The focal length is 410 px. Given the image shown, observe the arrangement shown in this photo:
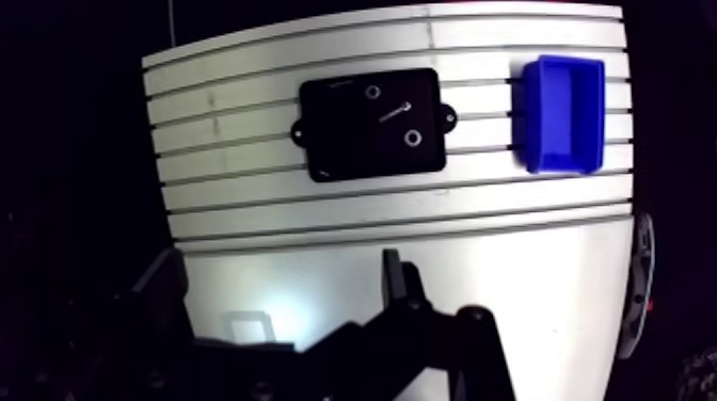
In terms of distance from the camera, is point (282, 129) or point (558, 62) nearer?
point (558, 62)

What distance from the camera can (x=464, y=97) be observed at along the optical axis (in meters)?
0.566

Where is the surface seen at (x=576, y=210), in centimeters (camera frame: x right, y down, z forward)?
(35.9, -0.2, 59.2)

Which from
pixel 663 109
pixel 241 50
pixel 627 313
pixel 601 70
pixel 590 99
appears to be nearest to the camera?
pixel 601 70

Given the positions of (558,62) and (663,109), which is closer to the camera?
(558,62)

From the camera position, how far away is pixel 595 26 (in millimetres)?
512

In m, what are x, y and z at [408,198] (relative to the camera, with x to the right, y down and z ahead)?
(0.081, -0.019, 0.614)

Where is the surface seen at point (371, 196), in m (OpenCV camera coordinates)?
(0.026, -0.022, 0.618)

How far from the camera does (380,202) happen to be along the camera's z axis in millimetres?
619

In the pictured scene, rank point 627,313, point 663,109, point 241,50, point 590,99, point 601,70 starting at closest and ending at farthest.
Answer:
point 601,70
point 590,99
point 241,50
point 627,313
point 663,109

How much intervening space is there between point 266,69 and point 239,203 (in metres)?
0.216

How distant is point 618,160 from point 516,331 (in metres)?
0.334

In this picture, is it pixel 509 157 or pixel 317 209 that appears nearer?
pixel 509 157

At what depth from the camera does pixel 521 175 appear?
586mm

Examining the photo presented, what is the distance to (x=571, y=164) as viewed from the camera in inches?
21.58

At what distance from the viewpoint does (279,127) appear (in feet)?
1.980

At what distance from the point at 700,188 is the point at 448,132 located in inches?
65.76

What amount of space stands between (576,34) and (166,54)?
2.152ft

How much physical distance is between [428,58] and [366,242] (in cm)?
29.4

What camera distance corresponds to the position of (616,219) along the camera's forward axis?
22.76 inches

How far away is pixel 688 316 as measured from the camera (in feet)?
5.102

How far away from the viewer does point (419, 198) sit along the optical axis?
0.612 meters

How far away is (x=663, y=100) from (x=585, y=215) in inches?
49.55
